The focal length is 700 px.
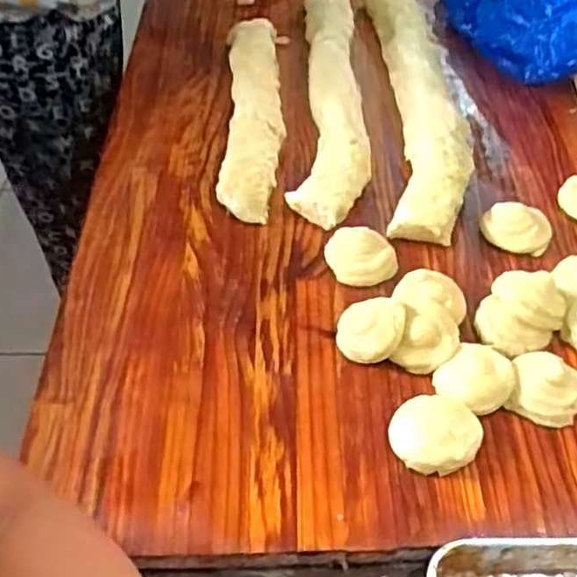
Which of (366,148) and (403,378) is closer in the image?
(403,378)

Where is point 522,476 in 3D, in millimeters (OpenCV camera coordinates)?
(220, 177, 631)

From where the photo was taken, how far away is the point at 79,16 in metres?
1.040

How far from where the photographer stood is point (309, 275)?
2.704 feet

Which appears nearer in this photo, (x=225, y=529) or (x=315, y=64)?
(x=225, y=529)

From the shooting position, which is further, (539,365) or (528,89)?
(528,89)

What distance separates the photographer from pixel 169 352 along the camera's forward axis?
73.2 cm

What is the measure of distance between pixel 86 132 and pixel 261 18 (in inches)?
13.01

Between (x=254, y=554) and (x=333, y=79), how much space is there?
0.713m

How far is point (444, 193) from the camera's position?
2.839 feet

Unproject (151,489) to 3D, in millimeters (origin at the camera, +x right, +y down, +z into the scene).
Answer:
(-123, 182, 634)

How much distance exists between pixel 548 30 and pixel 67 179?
0.783 metres

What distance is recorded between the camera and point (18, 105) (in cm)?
109.3

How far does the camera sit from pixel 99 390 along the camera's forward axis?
2.309 feet

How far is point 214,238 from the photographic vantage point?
860 mm

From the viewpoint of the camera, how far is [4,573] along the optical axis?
29.6cm

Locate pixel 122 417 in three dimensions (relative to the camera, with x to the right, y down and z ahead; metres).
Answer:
(-0.160, 0.126, 0.692)

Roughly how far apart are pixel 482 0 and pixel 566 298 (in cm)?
68.6

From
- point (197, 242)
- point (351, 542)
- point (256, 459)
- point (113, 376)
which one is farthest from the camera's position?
point (197, 242)

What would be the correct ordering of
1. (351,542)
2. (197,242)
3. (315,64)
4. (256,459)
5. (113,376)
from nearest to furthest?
1. (351,542)
2. (256,459)
3. (113,376)
4. (197,242)
5. (315,64)

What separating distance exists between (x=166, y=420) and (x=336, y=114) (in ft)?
1.638

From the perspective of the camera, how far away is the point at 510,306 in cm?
74.6

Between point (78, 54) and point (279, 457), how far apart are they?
709mm
